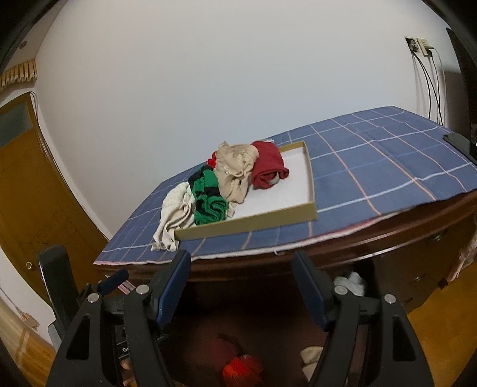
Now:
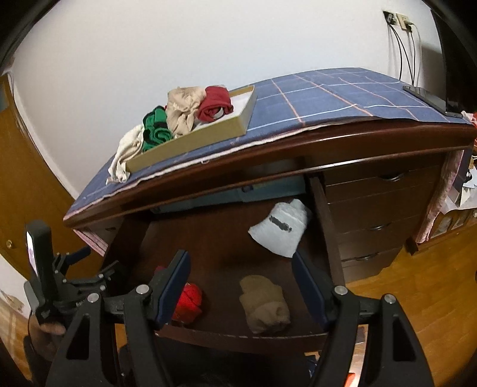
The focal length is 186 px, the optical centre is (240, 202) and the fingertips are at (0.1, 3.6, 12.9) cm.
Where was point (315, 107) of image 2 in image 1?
[378, 181]
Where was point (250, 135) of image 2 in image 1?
[324, 221]
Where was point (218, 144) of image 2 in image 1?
[288, 228]
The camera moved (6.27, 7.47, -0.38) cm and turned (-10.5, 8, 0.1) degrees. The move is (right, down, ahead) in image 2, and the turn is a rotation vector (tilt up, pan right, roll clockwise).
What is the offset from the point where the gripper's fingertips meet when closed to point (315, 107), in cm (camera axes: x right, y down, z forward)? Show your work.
Match in image 1: (378, 181)
Lens distortion: too large to triangulate
Estimated depth: about 25.0 cm
Right of the camera: about 12.0 cm
Down from the camera: about -15.1 cm
From the fingertips = (right, down, depth) - fingertips = (12.0, -15.1, 25.0) - (0.1, 3.6, 12.9) = (11.9, -18.7, 12.1) cm
Between the fingers? no
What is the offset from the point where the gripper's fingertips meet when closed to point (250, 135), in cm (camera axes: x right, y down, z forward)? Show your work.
Match in image 1: (324, 221)
Lens distortion: too large to triangulate
Estimated depth: about 24.3 cm
Right of the camera: about 1.5 cm
Down from the camera: about -9.3 cm
From the fingertips = (right, down, depth) - fingertips = (1.5, -9.3, 24.3) - (0.1, 3.6, 12.9) = (1.4, -12.9, 11.4) cm
Between the fingers? no
